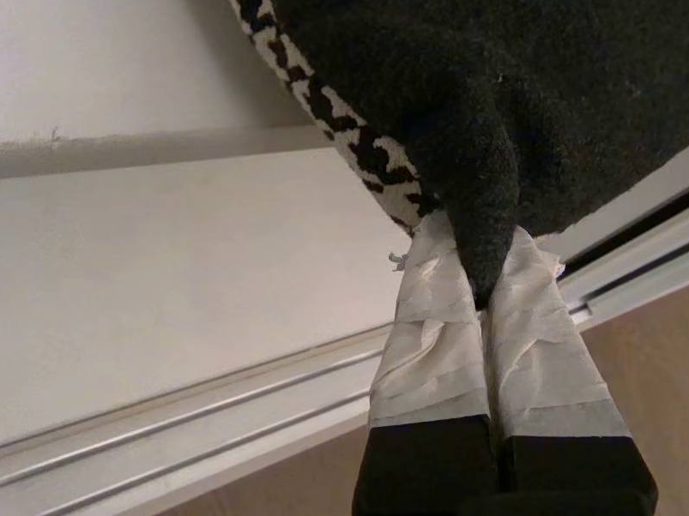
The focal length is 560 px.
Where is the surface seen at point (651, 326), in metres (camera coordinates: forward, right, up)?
(1.051, 0.620, -0.138)

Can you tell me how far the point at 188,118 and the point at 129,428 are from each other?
1.504 ft

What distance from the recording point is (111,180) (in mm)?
673

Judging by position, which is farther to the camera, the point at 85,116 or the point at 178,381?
the point at 178,381

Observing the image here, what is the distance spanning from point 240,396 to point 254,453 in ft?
0.202

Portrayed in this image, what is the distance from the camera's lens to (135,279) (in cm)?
63.6

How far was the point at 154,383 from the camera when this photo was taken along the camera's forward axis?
59.7 centimetres

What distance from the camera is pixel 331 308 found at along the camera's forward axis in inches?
27.95

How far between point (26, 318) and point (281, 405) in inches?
10.51

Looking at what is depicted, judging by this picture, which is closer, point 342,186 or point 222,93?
point 222,93

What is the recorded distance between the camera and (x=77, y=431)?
0.555m

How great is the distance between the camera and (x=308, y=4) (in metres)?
0.162

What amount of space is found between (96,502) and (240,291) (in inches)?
9.94

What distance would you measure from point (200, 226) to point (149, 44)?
49.9 centimetres

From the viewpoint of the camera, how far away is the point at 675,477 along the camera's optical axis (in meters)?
0.898

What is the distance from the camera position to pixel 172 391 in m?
0.602

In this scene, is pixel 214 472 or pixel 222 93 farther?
pixel 214 472

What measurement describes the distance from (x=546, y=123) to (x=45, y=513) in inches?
21.55

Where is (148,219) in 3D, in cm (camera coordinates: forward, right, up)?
(67.1, -22.1, 4.5)

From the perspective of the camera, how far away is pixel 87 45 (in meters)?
0.195

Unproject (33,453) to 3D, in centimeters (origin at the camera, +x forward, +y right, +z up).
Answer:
(53.2, -27.5, -17.4)
